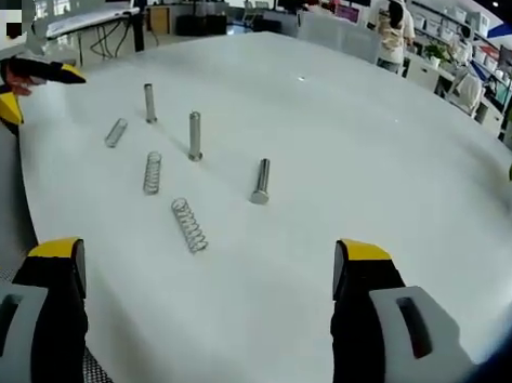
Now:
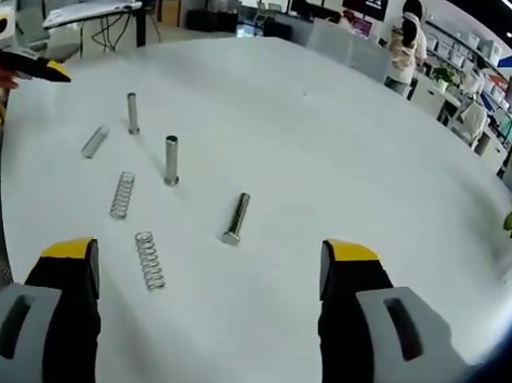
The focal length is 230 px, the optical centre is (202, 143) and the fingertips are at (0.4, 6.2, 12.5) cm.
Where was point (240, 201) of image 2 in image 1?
[262, 166]
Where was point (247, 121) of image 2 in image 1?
[255, 103]
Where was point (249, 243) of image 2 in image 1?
[276, 201]
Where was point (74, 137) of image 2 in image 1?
[94, 132]
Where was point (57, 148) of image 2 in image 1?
[79, 143]
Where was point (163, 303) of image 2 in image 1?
[207, 263]
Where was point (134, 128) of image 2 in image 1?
[152, 117]
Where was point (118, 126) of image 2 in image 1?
[136, 118]
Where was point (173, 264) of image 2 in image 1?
[211, 228]
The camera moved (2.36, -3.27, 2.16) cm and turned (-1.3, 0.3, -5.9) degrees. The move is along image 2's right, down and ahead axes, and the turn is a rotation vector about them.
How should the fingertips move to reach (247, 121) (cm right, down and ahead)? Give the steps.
Match in image 1: (255, 103)
Lens distortion: small
Without the rotation = (255, 103) rotated by (1.3, -0.3, 5.9) degrees = (258, 103)
Parallax in y = 103 − 121 = -18 px
Pixels from centre = 103 − 143 = -40 px
Depth = (focal length × move down − pixels from centre × move ahead) ÷ parallax = (230 × (-3.27) − (-40) × 2.16) ÷ (-18) = (-752.1 − (-86.4)) ÷ (-18) = -665.7 ÷ (-18) = 37.0 cm
Right of the camera ≈ 7.4 cm
Down from the camera ≈ -3.5 cm
From the fingertips = (right, down, depth) − fingertips = (7.4, -3.5, 37.0) − (0.4, 6.2, 12.5) = (7.0, -9.7, 24.5) cm
Between the fingers? no
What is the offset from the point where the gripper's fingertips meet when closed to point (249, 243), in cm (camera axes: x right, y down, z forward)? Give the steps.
Match in image 1: (276, 201)
Lens distortion: too large to triangulate
Depth ≈ 19.5 cm
Right of the camera ≈ 4.4 cm
Down from the camera ≈ 9.3 cm
From the fingertips = (right, down, depth) − fingertips = (4.4, 9.3, 19.5) − (0.4, 6.2, 12.5) = (4.0, 3.1, 7.0) cm
Between the fingers? no
